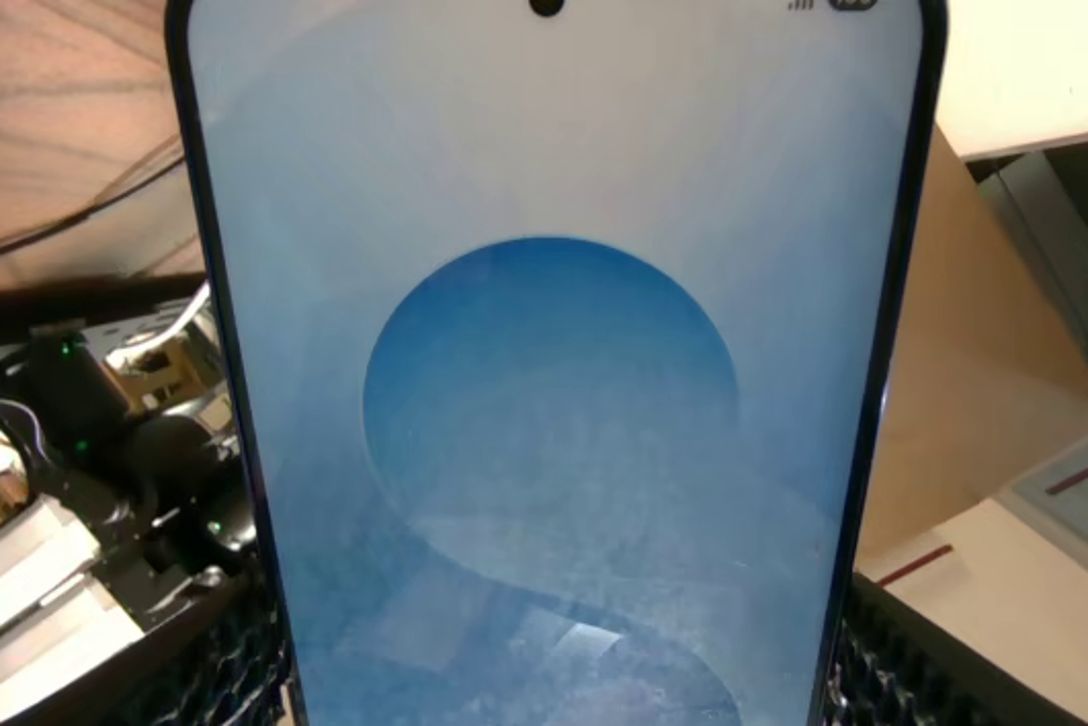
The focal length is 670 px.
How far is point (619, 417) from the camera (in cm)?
7.8
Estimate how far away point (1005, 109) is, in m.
0.72
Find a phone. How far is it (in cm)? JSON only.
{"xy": [560, 204], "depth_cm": 7.1}
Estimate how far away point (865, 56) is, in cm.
6.4
